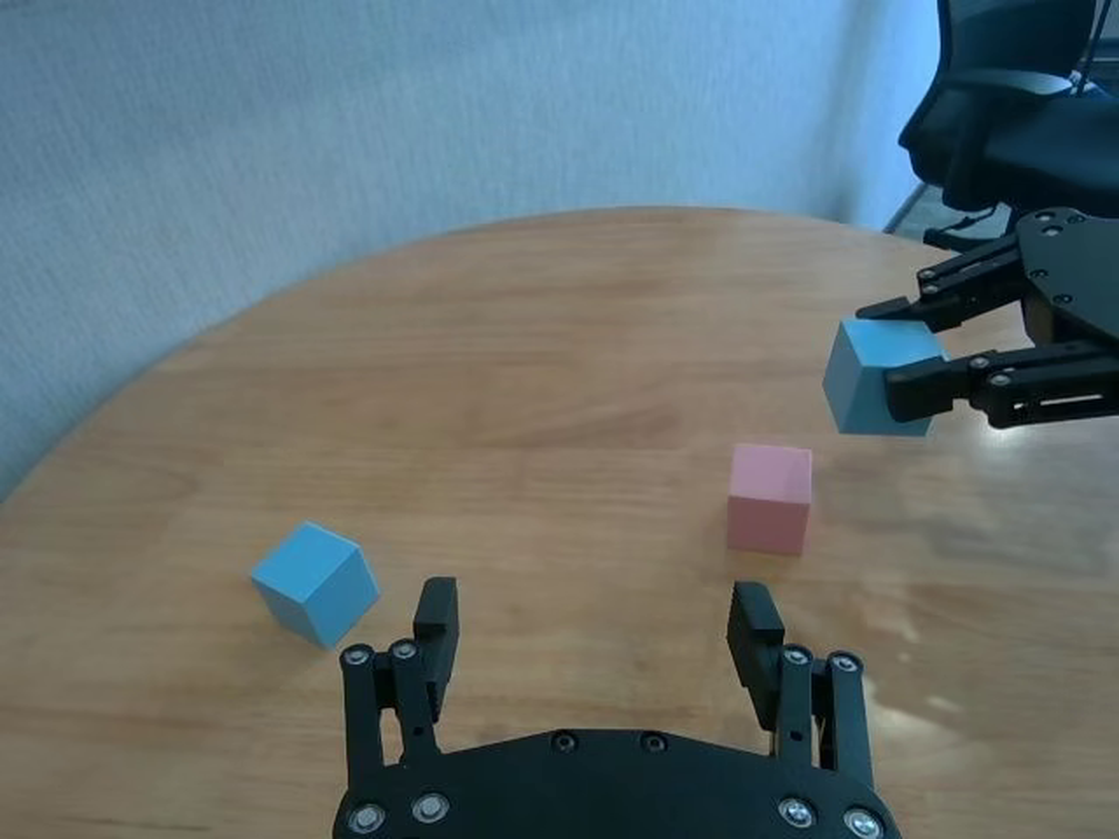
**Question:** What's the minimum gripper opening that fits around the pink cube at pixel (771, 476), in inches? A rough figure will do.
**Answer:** 1

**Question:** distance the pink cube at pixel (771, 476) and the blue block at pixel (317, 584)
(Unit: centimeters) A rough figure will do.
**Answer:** 17

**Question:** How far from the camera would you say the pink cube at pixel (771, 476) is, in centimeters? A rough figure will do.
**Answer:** 26

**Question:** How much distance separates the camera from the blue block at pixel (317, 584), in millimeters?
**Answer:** 247

